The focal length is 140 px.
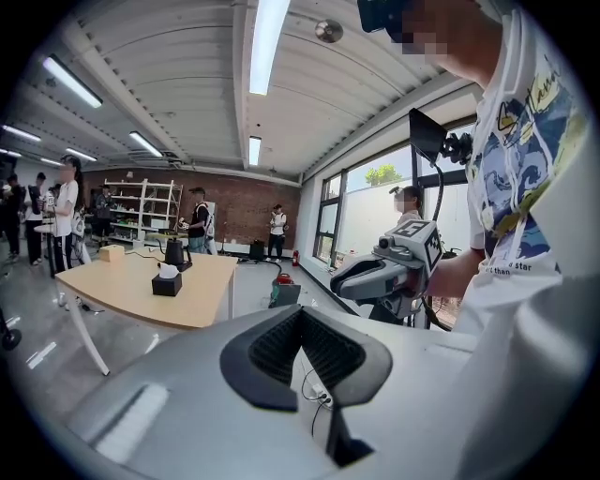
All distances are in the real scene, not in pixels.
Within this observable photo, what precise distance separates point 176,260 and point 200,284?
292mm

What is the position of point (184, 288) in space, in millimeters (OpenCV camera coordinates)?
(-596, 257, 584)

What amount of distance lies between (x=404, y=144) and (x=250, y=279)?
3.55m

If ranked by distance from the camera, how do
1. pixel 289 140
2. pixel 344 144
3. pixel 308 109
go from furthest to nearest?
1. pixel 289 140
2. pixel 344 144
3. pixel 308 109

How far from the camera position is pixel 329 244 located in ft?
11.05

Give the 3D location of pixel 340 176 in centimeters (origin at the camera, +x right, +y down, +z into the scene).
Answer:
(97.9, -149.5, 319.9)

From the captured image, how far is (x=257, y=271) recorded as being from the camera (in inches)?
127.97

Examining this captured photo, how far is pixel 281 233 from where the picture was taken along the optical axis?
163.90 inches

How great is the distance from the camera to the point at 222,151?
3.12 metres

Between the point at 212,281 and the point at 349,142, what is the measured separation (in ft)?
9.01

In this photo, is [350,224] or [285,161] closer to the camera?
[350,224]

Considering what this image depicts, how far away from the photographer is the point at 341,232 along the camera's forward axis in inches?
115.93

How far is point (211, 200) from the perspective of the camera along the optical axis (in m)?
3.91

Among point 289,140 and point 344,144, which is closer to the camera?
point 344,144

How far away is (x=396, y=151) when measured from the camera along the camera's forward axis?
1735mm

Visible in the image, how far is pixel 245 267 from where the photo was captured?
11.027ft

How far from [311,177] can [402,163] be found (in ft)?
8.81
